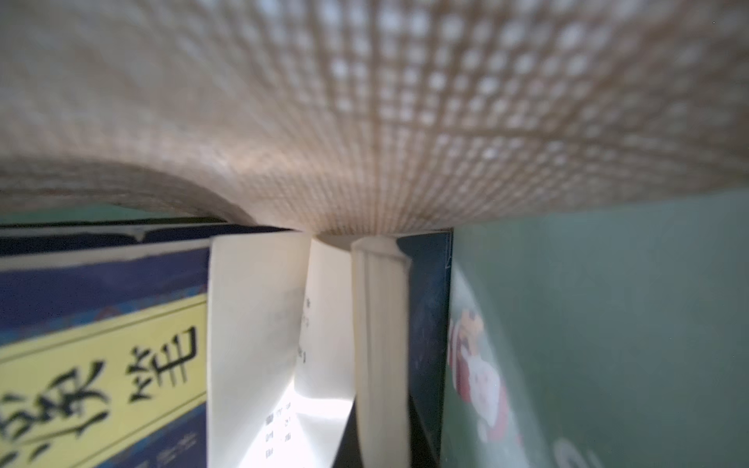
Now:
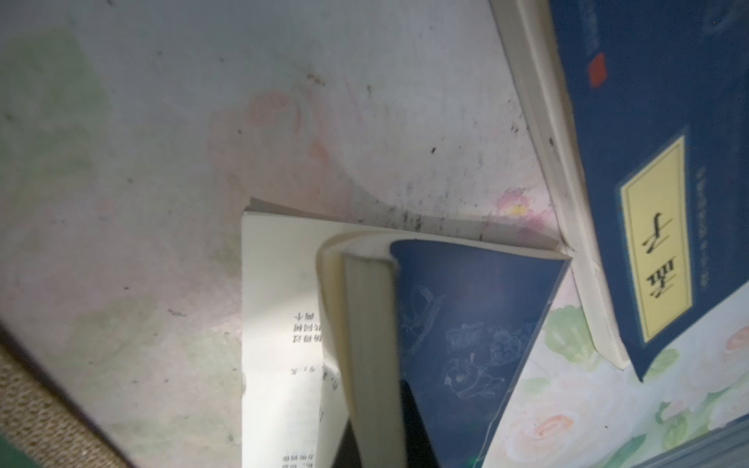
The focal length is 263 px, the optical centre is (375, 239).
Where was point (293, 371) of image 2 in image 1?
out of view
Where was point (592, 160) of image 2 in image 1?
out of view
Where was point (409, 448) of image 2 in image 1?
on the gripper
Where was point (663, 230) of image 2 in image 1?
out of view
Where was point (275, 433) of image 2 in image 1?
out of view
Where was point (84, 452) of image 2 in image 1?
out of view
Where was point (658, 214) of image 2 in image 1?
out of view
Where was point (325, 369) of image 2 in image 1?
out of view
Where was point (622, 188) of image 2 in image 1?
out of view
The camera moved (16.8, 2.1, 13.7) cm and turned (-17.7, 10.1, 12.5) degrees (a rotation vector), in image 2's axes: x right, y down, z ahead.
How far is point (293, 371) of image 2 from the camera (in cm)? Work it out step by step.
In image 1: out of view, so can't triangulate
Estimated depth ≈ 11.2 cm
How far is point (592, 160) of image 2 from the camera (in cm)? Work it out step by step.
In image 1: out of view, so can't triangulate
Estimated depth ≈ 8.7 cm
